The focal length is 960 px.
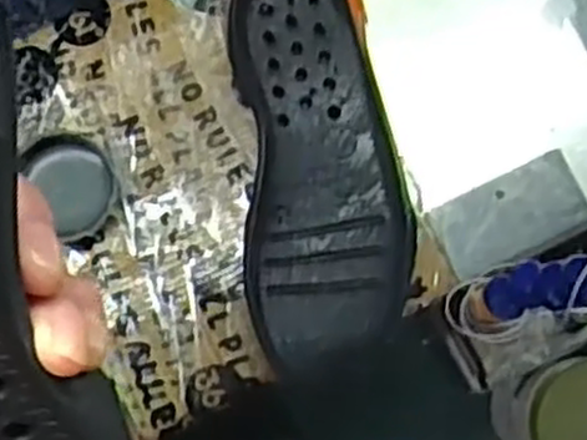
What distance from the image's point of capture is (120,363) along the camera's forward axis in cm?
53.5

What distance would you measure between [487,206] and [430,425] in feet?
2.60

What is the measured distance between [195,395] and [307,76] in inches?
7.47

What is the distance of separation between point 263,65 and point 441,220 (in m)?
0.14

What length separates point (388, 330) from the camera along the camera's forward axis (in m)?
0.52

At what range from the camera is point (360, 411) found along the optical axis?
1342 millimetres

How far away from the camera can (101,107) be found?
1.817 ft

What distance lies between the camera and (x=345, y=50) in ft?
1.78

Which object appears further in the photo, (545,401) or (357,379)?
(357,379)

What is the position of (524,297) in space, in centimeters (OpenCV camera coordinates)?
(11.9, 4.0, 50.4)

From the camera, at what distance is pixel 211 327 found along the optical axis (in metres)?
0.54

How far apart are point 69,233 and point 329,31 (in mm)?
184

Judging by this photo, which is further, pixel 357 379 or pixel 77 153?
pixel 357 379

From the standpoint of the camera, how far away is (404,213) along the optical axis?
527 millimetres

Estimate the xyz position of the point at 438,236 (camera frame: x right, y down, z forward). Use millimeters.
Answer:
(82, 9, 552)

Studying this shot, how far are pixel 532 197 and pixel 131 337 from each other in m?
0.24

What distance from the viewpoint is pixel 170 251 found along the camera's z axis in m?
0.55

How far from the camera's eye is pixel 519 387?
62.4cm

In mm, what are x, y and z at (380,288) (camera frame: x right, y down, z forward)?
(47, 37, 522)
